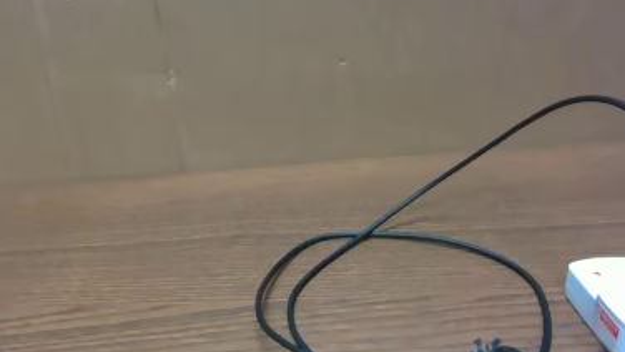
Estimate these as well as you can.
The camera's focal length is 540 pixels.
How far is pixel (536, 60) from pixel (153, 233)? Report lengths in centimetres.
about 42.6 centimetres
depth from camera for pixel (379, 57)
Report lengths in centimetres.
about 58.8 centimetres
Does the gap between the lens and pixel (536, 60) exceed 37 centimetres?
yep
